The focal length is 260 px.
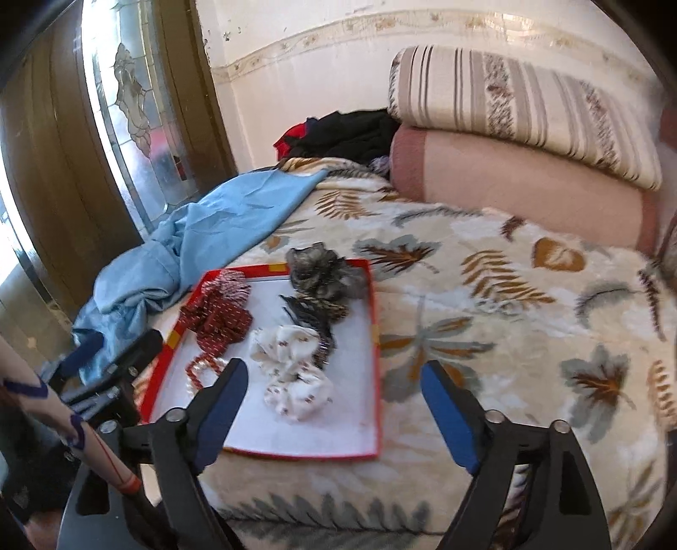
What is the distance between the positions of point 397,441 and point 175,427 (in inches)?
7.88

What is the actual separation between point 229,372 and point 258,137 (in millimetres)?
1304

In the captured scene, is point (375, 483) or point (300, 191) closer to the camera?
point (375, 483)

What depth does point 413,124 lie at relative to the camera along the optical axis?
0.514 m

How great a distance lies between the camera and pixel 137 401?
25.4cm

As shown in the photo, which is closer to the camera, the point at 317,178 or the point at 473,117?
the point at 473,117

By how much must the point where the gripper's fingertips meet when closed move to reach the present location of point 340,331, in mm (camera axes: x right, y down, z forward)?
(7, 11, 174)

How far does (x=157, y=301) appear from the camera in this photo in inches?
14.59

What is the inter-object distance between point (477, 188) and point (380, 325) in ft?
1.459

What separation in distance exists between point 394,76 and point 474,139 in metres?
0.253

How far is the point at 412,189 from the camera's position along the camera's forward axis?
1.972ft

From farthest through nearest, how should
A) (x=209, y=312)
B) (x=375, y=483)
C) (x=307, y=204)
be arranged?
(x=307, y=204), (x=209, y=312), (x=375, y=483)

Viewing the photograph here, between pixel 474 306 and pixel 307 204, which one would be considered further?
pixel 307 204

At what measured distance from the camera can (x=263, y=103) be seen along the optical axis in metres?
0.927

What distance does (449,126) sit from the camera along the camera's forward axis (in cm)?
45.7

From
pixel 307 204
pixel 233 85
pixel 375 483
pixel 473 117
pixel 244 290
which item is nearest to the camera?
pixel 375 483

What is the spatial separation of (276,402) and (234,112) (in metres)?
1.337

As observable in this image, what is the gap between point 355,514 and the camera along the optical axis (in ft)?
0.511

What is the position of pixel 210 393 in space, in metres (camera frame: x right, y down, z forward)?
(-0.046, 0.038, 0.084)

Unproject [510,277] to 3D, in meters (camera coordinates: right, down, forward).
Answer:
(0.271, -0.022, 0.333)

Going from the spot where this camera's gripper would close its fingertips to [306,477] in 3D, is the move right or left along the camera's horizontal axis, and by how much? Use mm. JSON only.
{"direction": "left", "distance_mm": 26}

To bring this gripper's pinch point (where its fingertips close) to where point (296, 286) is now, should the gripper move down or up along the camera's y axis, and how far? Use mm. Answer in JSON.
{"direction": "up", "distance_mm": 43}

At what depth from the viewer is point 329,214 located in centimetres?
54.5

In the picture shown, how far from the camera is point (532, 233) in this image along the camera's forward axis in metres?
0.412

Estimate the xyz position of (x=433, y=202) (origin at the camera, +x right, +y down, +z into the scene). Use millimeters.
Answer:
(245, -222, 581)

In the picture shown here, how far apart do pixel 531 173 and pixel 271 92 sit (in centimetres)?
105.2

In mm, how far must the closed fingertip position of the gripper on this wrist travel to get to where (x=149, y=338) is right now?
119
